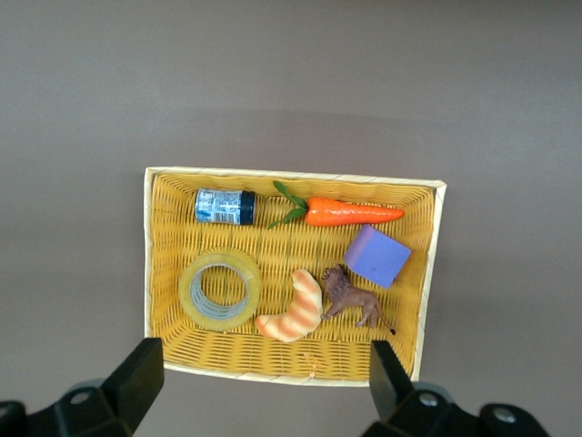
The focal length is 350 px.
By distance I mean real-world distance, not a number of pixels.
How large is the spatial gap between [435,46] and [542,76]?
159 mm

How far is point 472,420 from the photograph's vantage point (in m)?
0.102

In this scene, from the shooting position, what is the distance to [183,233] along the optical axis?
0.523 metres

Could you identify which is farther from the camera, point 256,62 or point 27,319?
point 27,319

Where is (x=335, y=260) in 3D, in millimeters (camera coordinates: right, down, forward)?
(62, 61, 527)

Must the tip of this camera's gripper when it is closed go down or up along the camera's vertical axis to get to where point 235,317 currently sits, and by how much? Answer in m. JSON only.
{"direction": "down", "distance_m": 0.076}

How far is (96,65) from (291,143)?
0.299 metres

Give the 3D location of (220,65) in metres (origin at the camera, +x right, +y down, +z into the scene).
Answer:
(-0.103, -0.219, 0.496)

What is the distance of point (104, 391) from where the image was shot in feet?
0.367

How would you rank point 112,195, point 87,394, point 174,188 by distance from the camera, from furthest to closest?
point 112,195 → point 174,188 → point 87,394

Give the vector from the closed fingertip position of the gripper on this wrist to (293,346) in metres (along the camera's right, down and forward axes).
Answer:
(0.011, 0.130, 0.364)

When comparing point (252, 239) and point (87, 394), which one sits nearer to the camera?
point (87, 394)

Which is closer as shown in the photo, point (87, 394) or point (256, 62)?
point (87, 394)

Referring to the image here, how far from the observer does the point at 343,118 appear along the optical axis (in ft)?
1.650

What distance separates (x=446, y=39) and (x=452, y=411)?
1.713 ft

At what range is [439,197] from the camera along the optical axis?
0.453 metres

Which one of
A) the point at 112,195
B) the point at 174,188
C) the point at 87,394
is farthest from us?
the point at 112,195

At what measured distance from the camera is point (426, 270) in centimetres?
46.0

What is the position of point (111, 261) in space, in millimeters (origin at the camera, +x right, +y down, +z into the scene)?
(-277, 64, 533)

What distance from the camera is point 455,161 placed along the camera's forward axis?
1.668 feet

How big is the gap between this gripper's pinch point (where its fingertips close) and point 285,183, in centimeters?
31.9

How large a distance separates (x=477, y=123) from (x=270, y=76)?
0.304 metres

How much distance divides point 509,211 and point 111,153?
59.3 centimetres

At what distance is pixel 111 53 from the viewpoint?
19.50 inches

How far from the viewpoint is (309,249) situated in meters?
0.526

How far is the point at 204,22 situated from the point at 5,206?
0.401 meters

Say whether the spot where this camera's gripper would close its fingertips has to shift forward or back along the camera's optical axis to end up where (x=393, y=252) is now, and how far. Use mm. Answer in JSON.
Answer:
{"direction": "forward", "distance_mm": 300}
